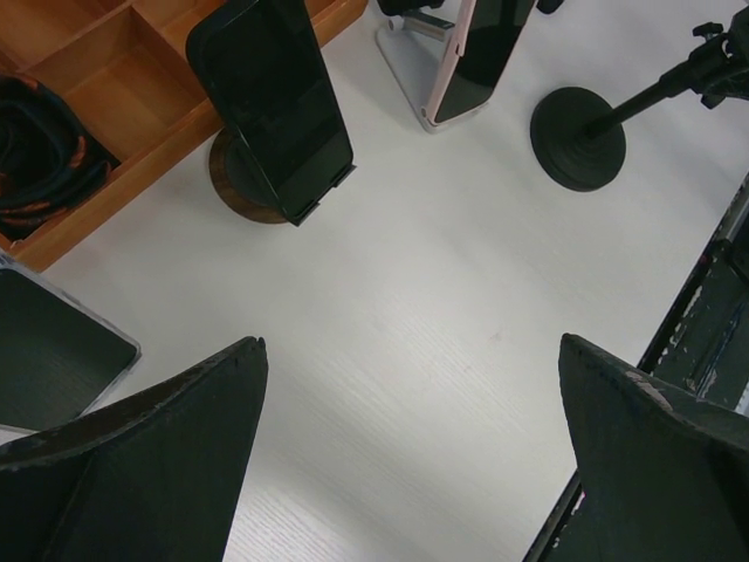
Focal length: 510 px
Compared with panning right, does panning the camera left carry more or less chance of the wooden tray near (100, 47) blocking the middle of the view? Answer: more
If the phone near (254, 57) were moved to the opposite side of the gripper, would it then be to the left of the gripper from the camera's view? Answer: no
